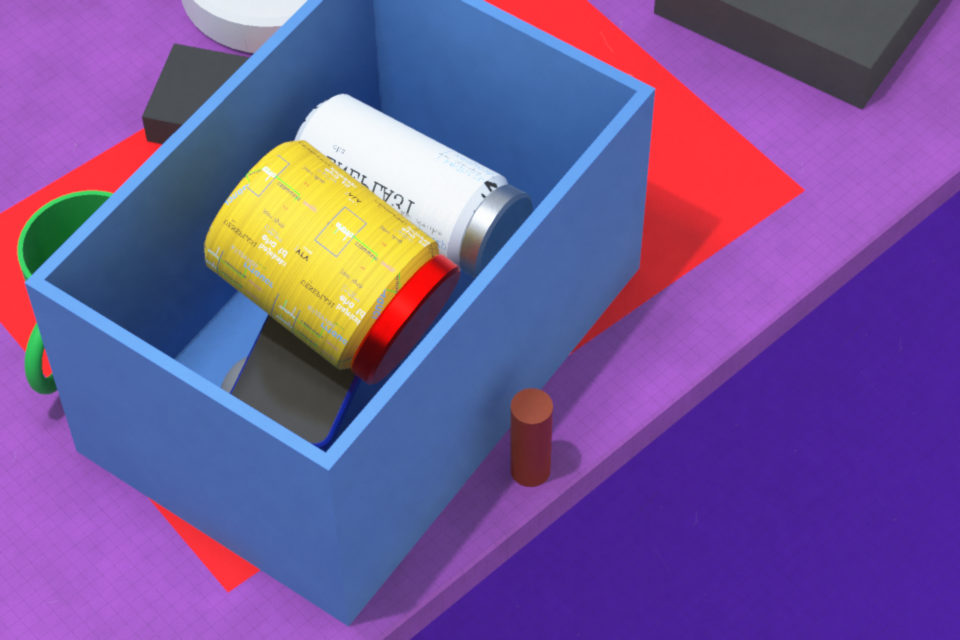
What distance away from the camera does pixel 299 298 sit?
1160mm

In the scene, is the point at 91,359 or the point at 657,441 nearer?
the point at 91,359

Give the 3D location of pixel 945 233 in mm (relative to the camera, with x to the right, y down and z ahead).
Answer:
(532, -99, 2491)

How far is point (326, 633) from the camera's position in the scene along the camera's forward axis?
1213mm

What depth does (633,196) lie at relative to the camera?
127.4 centimetres

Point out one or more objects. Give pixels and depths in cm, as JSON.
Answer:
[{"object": "jar", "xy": [330, 260], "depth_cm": 115.2}]

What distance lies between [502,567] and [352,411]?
985 mm

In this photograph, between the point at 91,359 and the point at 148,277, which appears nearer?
the point at 91,359

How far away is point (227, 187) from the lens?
1.265m

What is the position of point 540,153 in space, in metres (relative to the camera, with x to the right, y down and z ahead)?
(0.036, -0.100, 1.315)

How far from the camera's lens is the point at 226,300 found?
52.58 inches

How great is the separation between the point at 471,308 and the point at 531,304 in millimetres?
85

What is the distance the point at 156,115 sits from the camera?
139.3 centimetres

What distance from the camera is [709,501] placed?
229.4 cm

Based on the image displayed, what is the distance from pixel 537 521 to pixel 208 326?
23.7 cm

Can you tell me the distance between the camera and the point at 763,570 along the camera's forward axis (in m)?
2.247

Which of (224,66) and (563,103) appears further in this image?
(224,66)

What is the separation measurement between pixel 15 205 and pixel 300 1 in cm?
22.9
